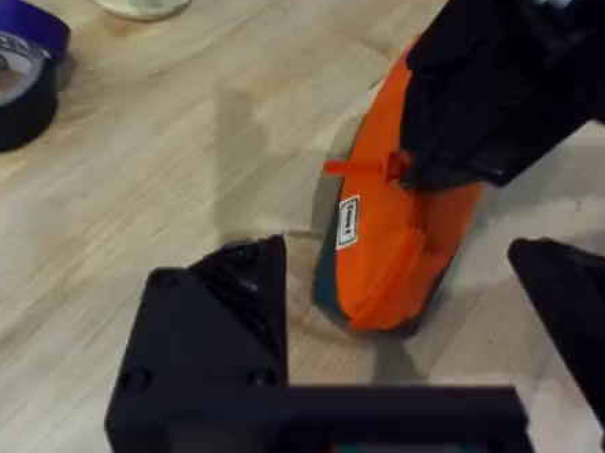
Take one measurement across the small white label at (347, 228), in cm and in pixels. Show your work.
Real size ≈ 3.4 cm
Endpoints: (346, 246), (349, 199)
Size in pixels = √((349 - 346)² + (246 - 199)²) = 47 px
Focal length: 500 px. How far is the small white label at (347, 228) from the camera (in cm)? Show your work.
Depth = focal length · real size / size in pixels = 500 · 3.4 / 47 = 36.2 cm
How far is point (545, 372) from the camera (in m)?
0.357
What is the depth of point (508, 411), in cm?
8.6
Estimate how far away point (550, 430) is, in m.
0.337
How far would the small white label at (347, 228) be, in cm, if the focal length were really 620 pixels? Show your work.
Depth = focal length · real size / size in pixels = 620 · 3.4 / 47 = 44.9 cm
